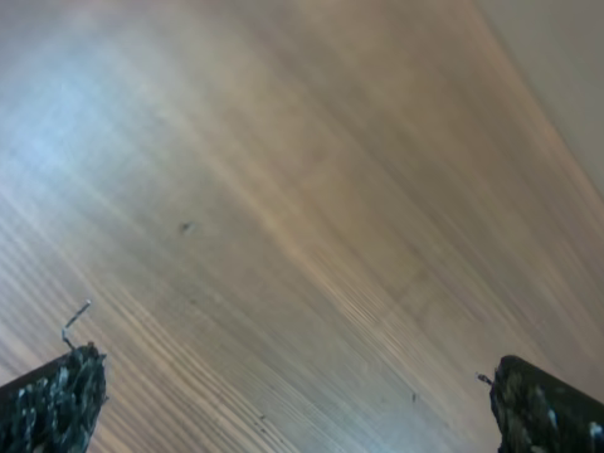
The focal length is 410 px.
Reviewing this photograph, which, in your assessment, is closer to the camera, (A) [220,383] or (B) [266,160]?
(A) [220,383]

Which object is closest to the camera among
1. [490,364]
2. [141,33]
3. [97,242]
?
[97,242]

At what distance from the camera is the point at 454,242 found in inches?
18.18

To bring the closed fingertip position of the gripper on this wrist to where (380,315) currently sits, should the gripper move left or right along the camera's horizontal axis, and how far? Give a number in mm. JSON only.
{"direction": "right", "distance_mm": 81}

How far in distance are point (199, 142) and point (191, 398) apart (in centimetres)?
22.1

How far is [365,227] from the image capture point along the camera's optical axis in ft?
1.375

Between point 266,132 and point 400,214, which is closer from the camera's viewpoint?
point 266,132

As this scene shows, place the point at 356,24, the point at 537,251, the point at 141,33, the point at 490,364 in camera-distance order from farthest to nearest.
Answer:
the point at 537,251, the point at 490,364, the point at 356,24, the point at 141,33

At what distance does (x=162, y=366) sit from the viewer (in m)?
0.339

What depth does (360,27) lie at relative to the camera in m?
0.432

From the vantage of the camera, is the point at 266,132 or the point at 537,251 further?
the point at 537,251

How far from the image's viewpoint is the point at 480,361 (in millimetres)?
466

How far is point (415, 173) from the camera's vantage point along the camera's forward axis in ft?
1.467

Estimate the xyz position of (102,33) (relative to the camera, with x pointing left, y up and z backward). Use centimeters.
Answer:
(16.5, 16.0, -33.7)

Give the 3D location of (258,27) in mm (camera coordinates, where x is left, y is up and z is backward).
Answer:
(42, 190, -389)

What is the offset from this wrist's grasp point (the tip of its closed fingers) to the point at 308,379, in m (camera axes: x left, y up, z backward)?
(-0.007, -0.111, -0.291)

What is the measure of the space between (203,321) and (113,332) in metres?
0.071

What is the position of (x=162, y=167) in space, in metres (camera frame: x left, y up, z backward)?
(0.119, 0.050, -0.348)

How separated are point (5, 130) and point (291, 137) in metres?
0.232

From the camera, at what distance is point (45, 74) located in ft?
1.048

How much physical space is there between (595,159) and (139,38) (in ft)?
1.857

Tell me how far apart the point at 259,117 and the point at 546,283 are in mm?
413

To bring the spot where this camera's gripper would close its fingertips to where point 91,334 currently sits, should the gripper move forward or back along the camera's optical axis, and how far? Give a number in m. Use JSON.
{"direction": "forward", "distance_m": 0.226}

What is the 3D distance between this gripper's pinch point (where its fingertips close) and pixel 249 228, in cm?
28.4

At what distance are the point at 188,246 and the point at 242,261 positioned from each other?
0.162 ft

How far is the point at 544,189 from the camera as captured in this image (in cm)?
52.1

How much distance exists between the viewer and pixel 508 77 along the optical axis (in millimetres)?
509
